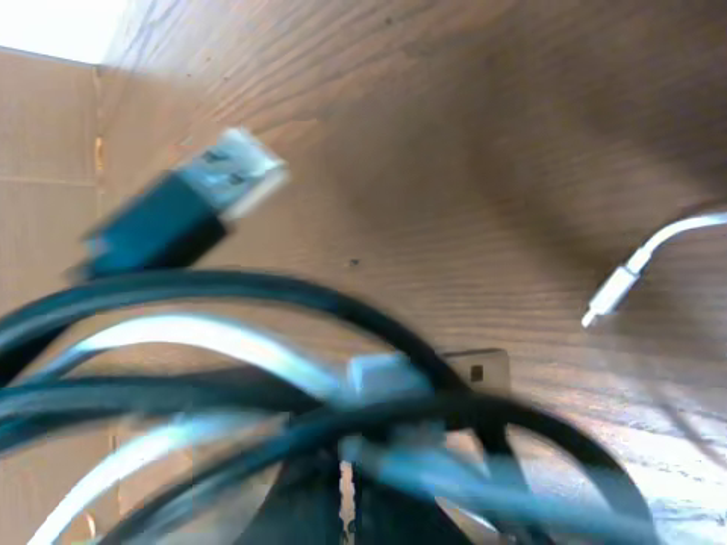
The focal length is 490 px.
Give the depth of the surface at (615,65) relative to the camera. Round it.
~7 inches
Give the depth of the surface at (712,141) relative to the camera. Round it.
~6 inches
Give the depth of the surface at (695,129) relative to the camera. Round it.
~6 inches
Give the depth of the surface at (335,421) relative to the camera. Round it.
~3 inches
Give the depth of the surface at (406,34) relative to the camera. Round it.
~10 inches
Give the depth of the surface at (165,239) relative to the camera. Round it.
~4 inches
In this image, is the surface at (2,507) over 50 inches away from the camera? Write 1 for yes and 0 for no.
0
